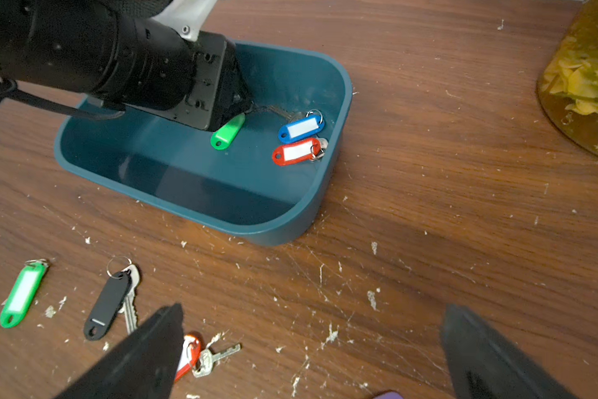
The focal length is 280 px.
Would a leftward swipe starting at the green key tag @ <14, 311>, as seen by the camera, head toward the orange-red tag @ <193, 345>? No.
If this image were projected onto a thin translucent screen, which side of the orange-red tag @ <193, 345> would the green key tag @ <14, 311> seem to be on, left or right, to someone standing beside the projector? Left.
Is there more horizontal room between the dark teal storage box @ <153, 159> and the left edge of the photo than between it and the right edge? No.
